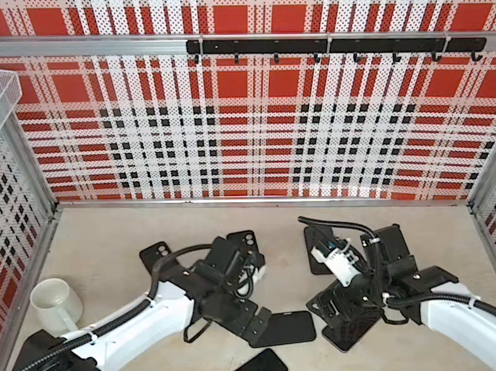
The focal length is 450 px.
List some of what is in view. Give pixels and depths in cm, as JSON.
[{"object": "black phone", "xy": [266, 368], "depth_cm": 93.0}]
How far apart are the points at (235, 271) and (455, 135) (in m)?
0.74
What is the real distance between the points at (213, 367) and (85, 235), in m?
0.51
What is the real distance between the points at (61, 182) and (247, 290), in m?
0.71
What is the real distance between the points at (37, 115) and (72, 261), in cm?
35.6
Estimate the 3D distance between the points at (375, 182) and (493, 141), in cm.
30.1
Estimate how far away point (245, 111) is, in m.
1.07
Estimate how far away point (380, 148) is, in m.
1.16
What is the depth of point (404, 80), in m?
1.01
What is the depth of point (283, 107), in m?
1.06
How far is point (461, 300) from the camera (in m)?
0.57
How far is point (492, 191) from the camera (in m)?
1.19
